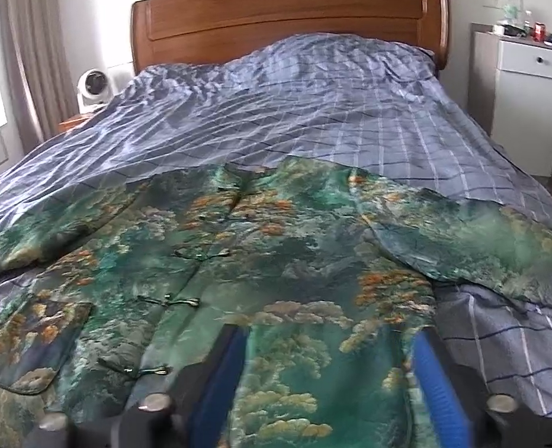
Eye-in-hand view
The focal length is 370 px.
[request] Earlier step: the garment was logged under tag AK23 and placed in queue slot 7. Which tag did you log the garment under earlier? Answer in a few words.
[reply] Tag AK23
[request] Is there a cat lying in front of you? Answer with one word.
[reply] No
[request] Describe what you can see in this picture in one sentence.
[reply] A green patterned jacket with knotted fastenings is spread out on a bed with a blue checked cover and a wooden headboard, with gripper fingers at the bottom edge.
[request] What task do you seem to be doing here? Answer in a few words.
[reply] Probably folding a jacket
[request] Tell me the distance from the camera to the wooden headboard at <288, 8>. Answer in a sentence.
[reply] It's roughly 170.7 centimeters from the lens.
[request] How long would a straight line from the blue checked bedspread at <334, 109> to the point at <323, 410> be? Answer in a sentence.
[reply] They're about 100.2 centimeters apart.
[request] In terms of distance to the camera, which is greater: the surface at <339, 47> or the point at <323, 410>? Answer in a sentence.
[reply] It would be the surface at <339, 47>.
